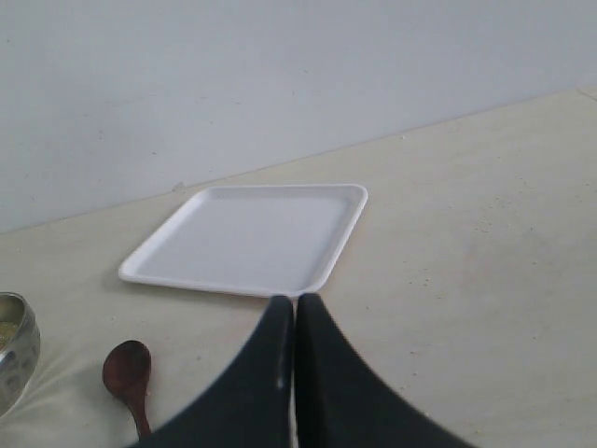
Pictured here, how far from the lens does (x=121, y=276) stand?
20.46 inches

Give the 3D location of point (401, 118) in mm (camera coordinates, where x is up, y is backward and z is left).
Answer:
(125, -666, -152)

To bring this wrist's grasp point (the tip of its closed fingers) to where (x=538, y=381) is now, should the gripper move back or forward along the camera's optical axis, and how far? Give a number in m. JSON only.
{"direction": "forward", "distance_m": 0.181}

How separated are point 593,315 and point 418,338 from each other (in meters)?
0.124

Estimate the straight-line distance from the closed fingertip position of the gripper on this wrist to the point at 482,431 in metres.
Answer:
0.225

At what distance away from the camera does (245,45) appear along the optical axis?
1.983 feet

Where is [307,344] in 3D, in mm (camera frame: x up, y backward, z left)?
(-28, -91, -2)

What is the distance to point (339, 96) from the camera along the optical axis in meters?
0.644

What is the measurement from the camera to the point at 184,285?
0.480 meters

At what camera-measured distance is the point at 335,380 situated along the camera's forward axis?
0.078m

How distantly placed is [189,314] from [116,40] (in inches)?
14.76

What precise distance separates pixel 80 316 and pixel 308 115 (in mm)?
386

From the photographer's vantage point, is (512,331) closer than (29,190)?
Yes

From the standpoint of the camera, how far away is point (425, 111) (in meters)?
0.663

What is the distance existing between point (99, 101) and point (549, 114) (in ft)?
1.996

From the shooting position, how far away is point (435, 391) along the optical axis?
0.314 m

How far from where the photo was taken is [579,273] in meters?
0.370

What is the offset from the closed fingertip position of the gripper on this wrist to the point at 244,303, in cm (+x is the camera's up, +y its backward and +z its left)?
(-6.3, -32.0, 4.9)

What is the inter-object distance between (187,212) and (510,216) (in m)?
0.397

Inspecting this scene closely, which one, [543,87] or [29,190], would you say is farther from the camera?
[29,190]

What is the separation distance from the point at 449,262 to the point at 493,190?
12.7cm

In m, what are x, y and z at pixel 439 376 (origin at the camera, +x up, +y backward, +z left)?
(-0.119, -0.322, -0.099)

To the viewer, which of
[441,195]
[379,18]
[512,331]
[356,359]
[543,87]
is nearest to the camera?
[356,359]

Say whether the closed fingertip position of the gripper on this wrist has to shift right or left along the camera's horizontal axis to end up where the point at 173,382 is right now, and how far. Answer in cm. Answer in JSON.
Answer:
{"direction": "left", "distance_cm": 10.0}

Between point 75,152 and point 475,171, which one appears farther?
point 75,152

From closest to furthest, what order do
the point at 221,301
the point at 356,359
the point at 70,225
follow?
the point at 356,359, the point at 221,301, the point at 70,225

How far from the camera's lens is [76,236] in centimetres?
66.2
